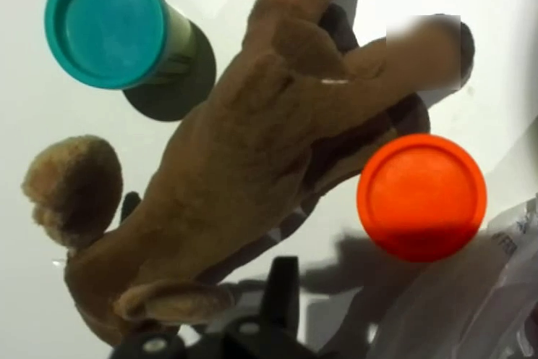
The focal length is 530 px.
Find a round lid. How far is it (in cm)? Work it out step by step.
Location: (422, 197)
Edges: (356, 197), (487, 197)
Size in pixels = 487 − 356 = 131 px
Actual size ≈ 5.1 cm
Depth = focal length × actual size / size in pixels = 530 × 5.1 / 131 = 20.6 cm
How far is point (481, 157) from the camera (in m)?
0.260
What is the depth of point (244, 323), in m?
0.115
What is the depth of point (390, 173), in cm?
21.0
